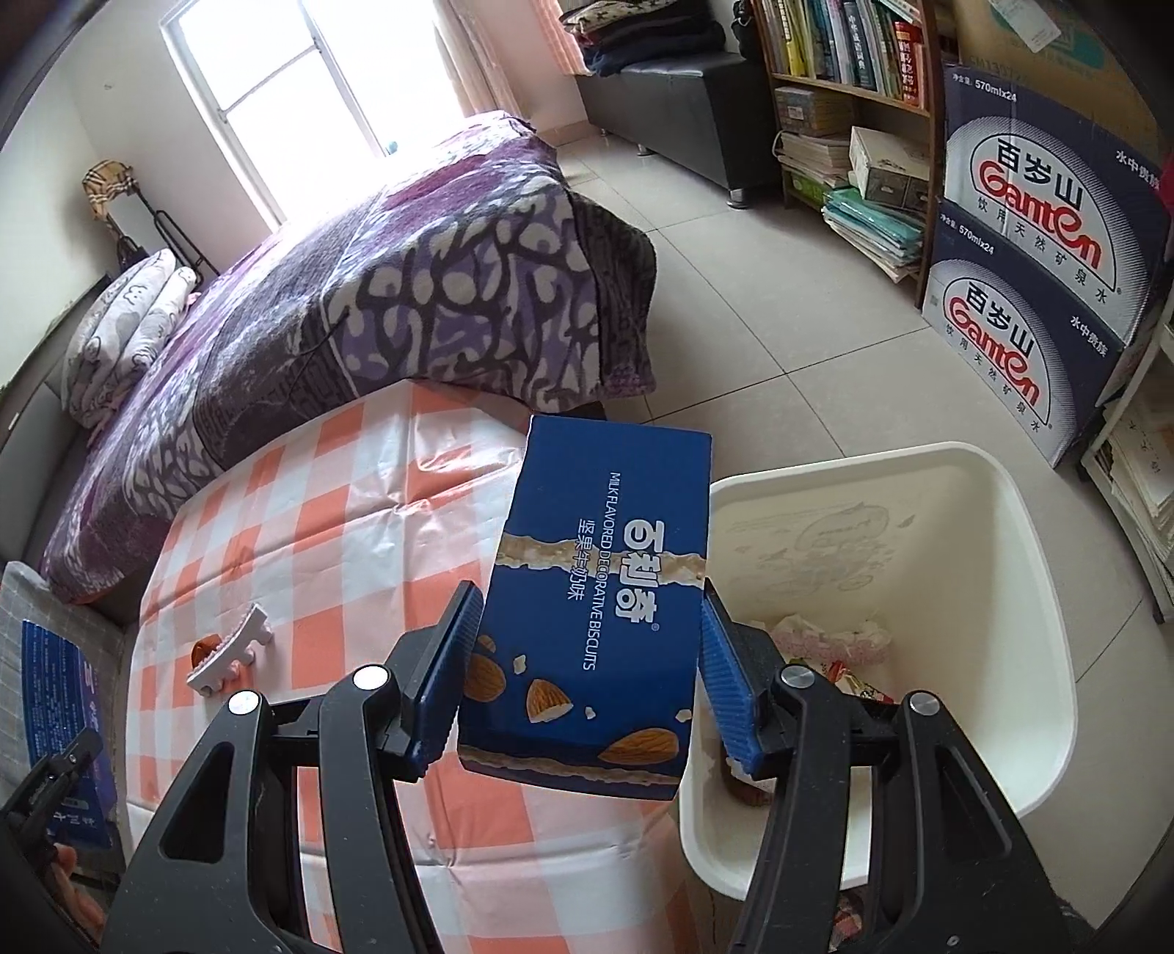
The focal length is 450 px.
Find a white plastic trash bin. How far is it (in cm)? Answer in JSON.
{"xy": [923, 541], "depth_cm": 27.1}
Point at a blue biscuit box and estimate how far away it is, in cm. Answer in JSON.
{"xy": [585, 654], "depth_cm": 9.9}
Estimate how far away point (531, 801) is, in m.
0.176
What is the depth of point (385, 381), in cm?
42.8
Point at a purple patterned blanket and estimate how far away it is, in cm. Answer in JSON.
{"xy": [475, 273], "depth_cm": 38.5}
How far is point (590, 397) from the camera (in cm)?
45.5
